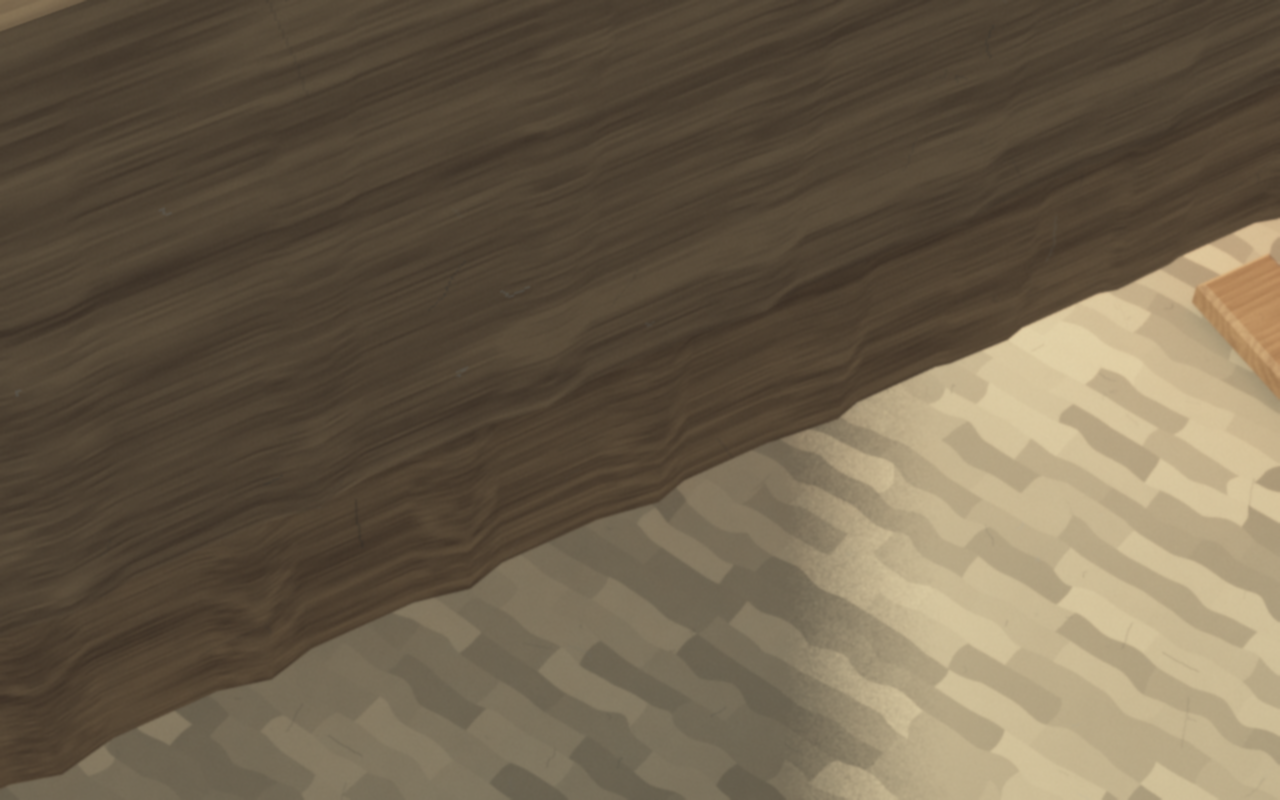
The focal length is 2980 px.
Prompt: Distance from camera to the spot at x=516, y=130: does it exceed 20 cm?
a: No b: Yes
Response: b

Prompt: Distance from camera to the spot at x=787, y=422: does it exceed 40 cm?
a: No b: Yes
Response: b

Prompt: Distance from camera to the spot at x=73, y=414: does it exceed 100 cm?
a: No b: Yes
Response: a

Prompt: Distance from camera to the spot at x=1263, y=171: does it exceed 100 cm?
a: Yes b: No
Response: b

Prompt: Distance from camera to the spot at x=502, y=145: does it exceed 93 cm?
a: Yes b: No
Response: b

